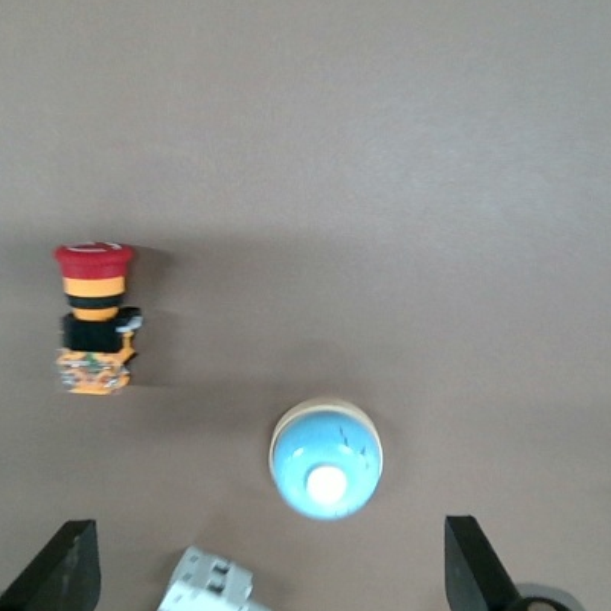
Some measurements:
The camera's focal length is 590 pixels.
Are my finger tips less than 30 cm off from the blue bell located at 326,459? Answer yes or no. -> Yes
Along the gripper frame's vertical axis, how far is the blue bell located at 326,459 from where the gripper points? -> 3.2 cm down
